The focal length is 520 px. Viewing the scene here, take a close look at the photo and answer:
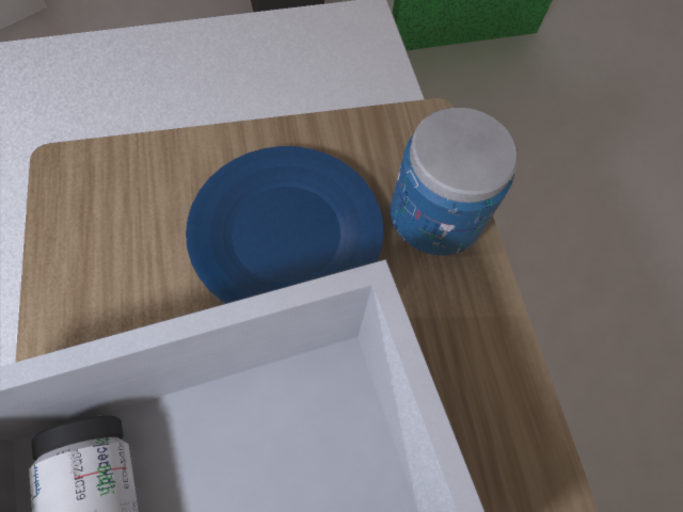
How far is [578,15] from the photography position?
196.0 cm

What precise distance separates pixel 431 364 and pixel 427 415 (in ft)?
0.450

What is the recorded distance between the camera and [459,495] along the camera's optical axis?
277 millimetres

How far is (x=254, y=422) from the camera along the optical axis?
1.310 feet

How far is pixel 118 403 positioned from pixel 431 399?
236 mm

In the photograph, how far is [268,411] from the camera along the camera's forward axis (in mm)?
403

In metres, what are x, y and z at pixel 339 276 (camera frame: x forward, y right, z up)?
(0.328, -0.001, -0.013)

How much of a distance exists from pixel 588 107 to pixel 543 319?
32.07 inches

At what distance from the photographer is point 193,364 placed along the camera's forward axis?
35.7 centimetres

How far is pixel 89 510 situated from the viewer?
31.7 centimetres

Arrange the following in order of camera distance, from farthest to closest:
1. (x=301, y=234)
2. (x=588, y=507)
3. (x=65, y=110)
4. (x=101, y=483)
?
(x=65, y=110), (x=301, y=234), (x=588, y=507), (x=101, y=483)

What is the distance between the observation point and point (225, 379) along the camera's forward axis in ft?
1.352

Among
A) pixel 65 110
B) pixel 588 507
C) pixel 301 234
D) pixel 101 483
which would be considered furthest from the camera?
pixel 65 110

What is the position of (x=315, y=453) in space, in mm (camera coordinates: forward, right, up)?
(392, -20, -150)

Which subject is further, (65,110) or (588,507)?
(65,110)

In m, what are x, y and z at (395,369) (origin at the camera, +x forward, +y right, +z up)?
(0.327, 0.034, -0.072)

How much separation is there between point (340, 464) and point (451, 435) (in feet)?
0.427

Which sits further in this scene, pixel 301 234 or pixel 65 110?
pixel 65 110

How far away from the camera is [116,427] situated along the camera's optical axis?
1.177 feet

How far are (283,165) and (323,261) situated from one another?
0.342ft

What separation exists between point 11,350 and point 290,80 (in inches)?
14.40

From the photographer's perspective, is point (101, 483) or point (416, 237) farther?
point (416, 237)

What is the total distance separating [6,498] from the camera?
0.358 metres
